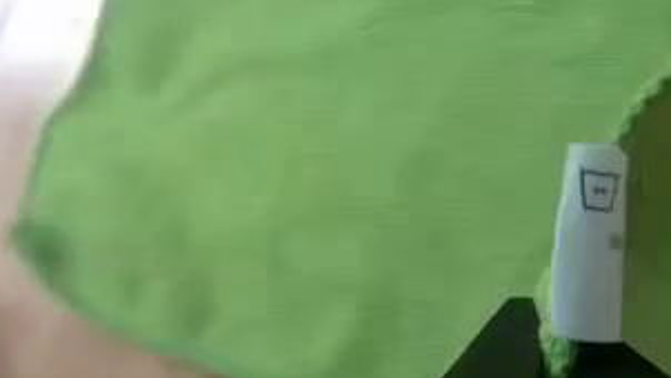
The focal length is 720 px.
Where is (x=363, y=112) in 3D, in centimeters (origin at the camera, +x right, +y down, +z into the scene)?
(1.0, -2.4, 23.3)

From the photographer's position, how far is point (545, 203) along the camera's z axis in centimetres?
19.9

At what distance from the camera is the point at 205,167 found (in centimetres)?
25.3

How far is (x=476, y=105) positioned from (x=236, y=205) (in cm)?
8.4

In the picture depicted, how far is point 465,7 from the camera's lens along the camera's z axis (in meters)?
0.228

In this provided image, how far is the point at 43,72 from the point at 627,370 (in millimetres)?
269

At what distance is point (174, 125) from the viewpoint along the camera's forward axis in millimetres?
264

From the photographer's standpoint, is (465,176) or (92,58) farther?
(92,58)

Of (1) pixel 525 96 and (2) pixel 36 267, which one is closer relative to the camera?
(1) pixel 525 96

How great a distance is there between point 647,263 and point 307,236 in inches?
4.09

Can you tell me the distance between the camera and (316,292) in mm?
224

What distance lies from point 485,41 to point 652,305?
0.097 m

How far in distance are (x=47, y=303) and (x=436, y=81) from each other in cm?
15.2

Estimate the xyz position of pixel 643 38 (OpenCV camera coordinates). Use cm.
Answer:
(9.0, -4.4, 19.9)

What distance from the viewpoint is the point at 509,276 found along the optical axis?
0.198m

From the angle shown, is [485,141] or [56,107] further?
[56,107]

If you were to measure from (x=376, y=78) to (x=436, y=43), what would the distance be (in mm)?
22

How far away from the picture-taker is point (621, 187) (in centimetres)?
8.9

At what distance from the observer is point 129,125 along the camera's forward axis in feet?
0.892

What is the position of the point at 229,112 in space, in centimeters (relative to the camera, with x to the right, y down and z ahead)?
(-3.4, -2.6, 25.5)

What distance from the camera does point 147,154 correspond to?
265 millimetres
